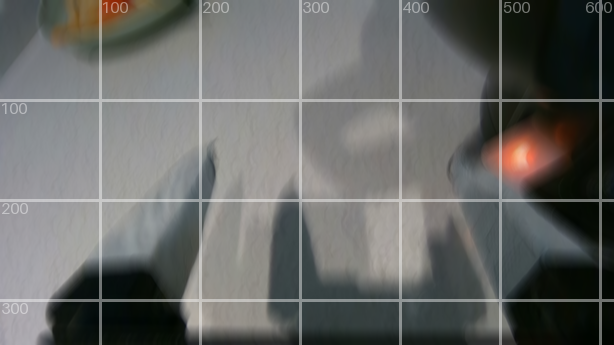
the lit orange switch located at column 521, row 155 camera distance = 0.107m.
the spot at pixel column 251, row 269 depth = 0.167m.
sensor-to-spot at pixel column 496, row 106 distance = 0.142m.
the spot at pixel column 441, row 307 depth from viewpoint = 0.138m.
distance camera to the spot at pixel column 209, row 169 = 0.127m.
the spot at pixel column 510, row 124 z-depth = 0.129m.
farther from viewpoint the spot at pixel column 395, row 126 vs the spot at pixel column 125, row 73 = The spot at pixel column 125, row 73.
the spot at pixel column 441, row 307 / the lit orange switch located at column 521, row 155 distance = 0.074m.
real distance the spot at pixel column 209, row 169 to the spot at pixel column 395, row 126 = 0.114m.
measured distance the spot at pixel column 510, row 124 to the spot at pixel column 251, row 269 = 0.141m.
